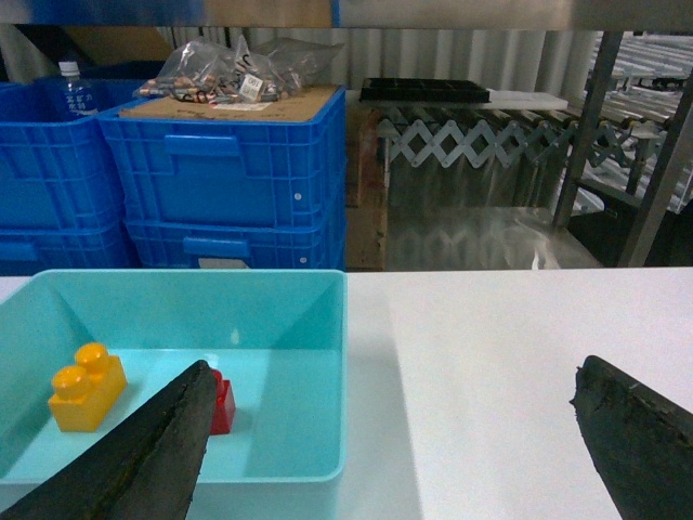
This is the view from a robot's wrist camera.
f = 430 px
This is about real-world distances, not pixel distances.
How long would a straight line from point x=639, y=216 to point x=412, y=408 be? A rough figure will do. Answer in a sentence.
It's about 90 centimeters.
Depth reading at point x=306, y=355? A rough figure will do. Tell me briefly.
48 centimeters.
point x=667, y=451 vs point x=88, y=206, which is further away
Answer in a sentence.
That would be point x=88, y=206.
